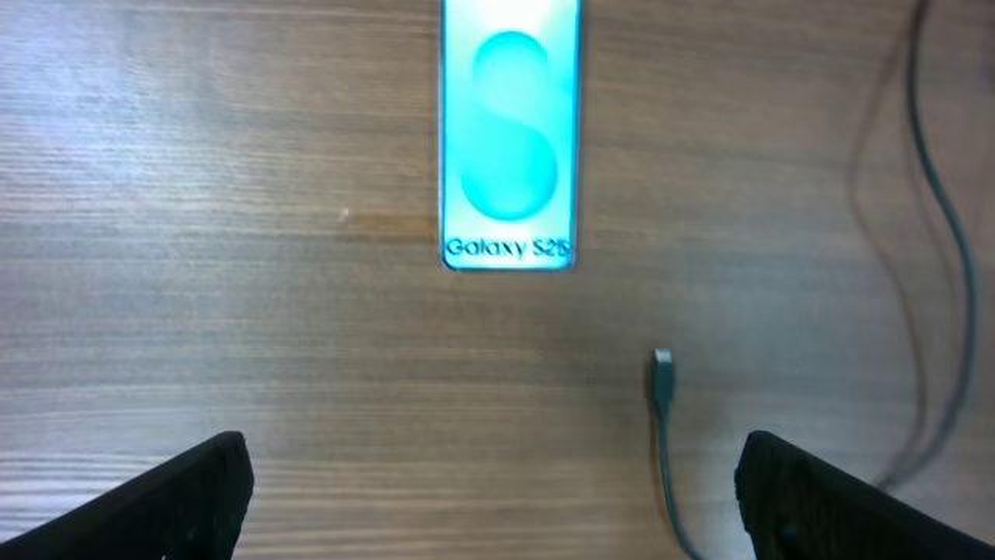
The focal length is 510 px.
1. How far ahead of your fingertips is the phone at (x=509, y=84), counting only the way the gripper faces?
20 cm along the approach axis.
